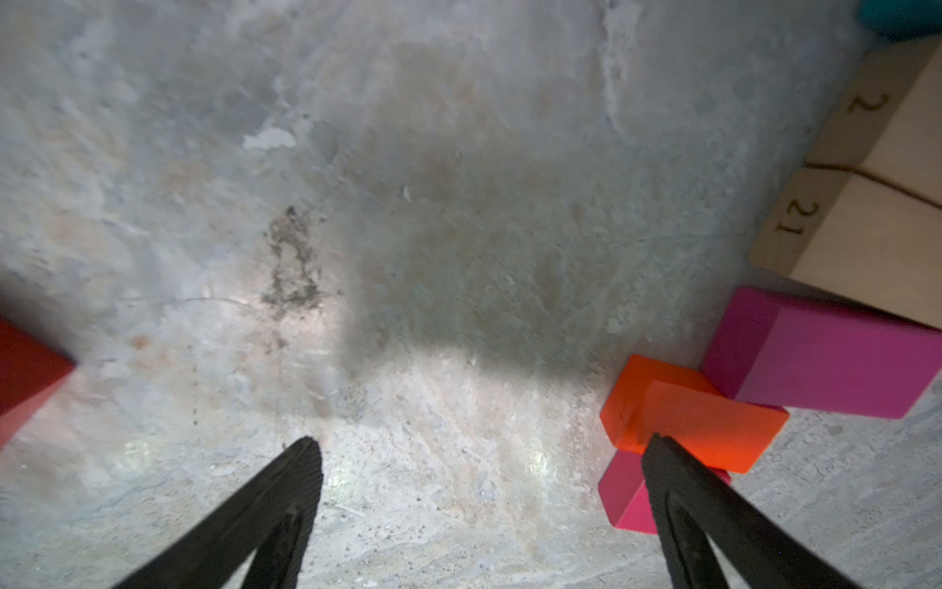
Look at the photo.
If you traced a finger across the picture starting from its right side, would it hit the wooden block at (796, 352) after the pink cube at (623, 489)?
No.
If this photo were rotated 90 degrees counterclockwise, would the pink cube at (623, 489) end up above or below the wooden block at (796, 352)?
Below.
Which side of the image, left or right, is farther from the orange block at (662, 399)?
Left.
